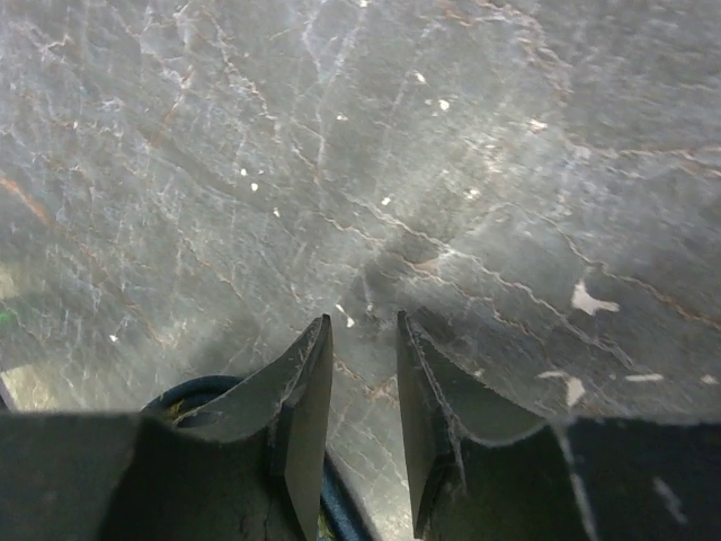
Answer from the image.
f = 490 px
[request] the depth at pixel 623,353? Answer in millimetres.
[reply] 120 mm.
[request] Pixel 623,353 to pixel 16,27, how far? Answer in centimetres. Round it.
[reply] 31 cm.
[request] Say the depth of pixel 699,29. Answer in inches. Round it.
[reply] 4 in.
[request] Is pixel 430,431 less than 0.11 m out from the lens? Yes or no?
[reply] Yes.
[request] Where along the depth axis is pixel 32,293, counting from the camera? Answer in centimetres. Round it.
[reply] 30 cm.
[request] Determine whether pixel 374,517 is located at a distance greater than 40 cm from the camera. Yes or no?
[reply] No.
